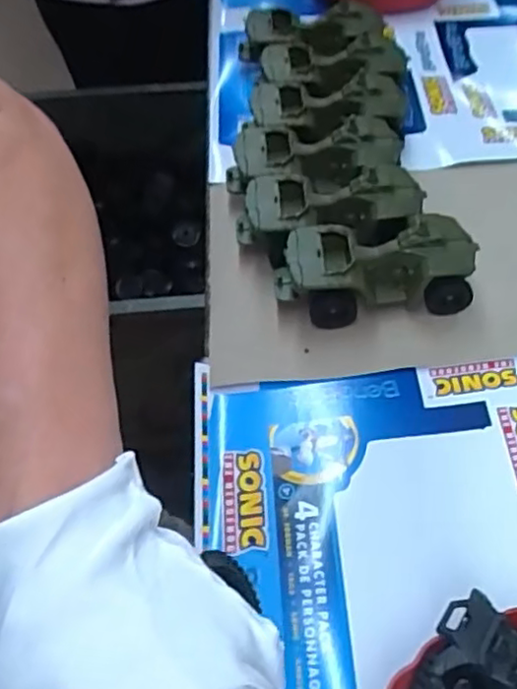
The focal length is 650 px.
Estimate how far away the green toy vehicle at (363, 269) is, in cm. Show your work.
Endpoints: (274, 282), (475, 260)
Physical size ~ 19.6 cm
Apparent size = sqrt((475 - 274)**2 + (282 - 260)**2) = 202 px
Depth = focal length * physical size / apparent size = 650 * 19.6 / 202 = 63.1 cm
